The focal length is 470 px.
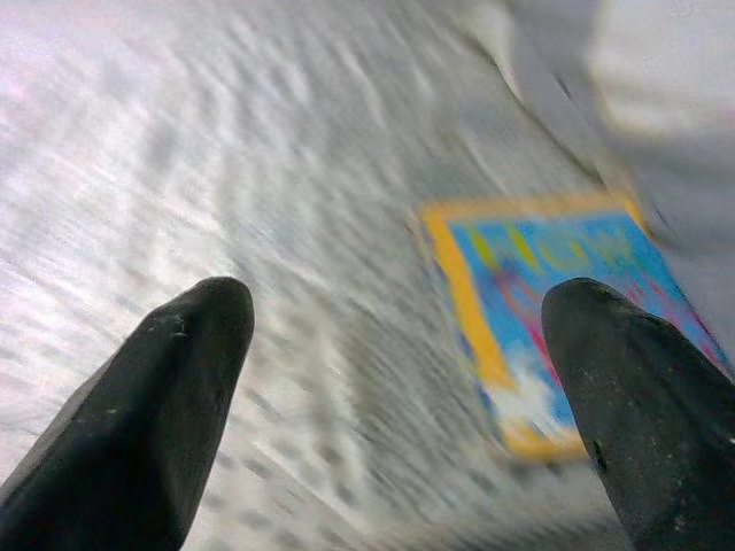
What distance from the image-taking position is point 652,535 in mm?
67

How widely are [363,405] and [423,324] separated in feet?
0.194

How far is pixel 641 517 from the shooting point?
0.069 m

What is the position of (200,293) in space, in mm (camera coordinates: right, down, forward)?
(-32, 3, 88)

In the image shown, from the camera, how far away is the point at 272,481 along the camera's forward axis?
0.197m

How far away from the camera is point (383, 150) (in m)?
0.396

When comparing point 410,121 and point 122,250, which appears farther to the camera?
point 410,121

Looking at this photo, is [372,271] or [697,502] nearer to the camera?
[697,502]

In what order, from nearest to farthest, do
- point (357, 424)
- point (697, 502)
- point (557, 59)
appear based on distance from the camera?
point (697, 502) < point (357, 424) < point (557, 59)

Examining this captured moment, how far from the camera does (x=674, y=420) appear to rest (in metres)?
0.061

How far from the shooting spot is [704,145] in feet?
0.793

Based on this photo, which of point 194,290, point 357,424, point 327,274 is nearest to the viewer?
point 194,290

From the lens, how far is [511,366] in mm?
234

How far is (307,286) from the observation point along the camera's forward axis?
0.280 meters

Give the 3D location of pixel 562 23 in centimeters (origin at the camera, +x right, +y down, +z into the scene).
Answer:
(15.0, -19.8, 36.3)

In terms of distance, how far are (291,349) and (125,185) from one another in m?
0.224

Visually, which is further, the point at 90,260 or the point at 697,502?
the point at 90,260

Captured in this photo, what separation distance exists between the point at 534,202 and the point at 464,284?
4.12 inches

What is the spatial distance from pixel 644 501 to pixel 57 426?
0.272 ft

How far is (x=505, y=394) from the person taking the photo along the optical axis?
22.3 centimetres

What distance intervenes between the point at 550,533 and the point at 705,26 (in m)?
0.276

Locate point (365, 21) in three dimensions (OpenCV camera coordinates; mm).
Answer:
(-7, -366, 666)

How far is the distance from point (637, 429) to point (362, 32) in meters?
0.663
